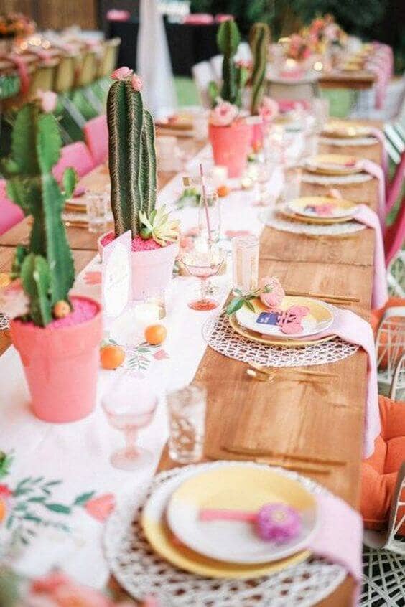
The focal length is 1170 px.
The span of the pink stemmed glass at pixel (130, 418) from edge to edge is 0.08 meters.
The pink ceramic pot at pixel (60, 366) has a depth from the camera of 2.03 meters.
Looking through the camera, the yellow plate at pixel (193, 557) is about 1.76 meters away.
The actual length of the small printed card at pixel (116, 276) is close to 0.19 meters.
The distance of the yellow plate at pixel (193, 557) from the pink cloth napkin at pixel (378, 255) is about 1.56 meters.
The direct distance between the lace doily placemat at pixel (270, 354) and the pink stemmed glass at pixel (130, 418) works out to 0.46 meters.
